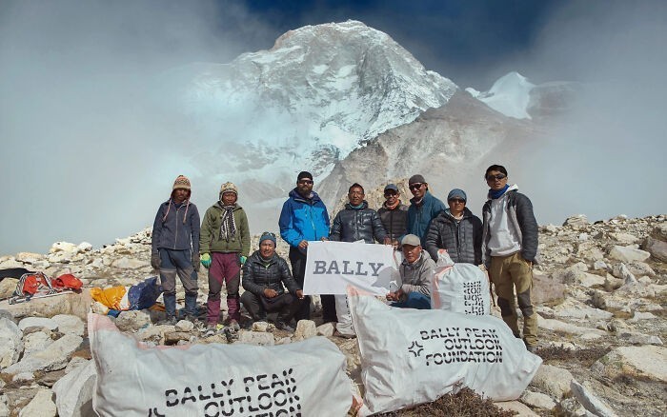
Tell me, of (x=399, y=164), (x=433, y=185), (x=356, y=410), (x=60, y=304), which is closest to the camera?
(x=356, y=410)

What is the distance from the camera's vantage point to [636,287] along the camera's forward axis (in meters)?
7.20

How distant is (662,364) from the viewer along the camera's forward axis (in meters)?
3.71

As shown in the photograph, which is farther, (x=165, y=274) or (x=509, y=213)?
(x=165, y=274)

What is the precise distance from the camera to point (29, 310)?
6.32m

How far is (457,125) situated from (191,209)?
1294 inches

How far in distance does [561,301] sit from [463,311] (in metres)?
3.93

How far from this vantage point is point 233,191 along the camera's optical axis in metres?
5.75

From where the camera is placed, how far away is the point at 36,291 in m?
6.56

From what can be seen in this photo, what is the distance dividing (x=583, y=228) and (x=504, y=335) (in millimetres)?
12646

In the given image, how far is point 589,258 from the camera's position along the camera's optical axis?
10.0m

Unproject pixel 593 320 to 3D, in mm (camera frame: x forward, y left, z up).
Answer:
(5992, -3731, -1609)

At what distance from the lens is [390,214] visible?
223 inches

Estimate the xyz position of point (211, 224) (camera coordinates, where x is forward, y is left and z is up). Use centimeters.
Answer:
(570, 167, -21)

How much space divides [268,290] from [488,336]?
310 centimetres

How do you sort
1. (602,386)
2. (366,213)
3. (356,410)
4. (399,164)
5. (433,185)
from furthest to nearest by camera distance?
(399,164)
(433,185)
(366,213)
(602,386)
(356,410)

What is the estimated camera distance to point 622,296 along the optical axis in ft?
23.0

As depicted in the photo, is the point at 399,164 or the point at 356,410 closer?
the point at 356,410

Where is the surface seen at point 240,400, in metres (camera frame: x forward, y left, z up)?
(2.35, 0.52, -1.08)

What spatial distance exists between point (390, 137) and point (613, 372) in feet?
125

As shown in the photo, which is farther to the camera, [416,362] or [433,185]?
[433,185]

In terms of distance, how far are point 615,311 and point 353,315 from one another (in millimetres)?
5267

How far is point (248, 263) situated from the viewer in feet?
18.7
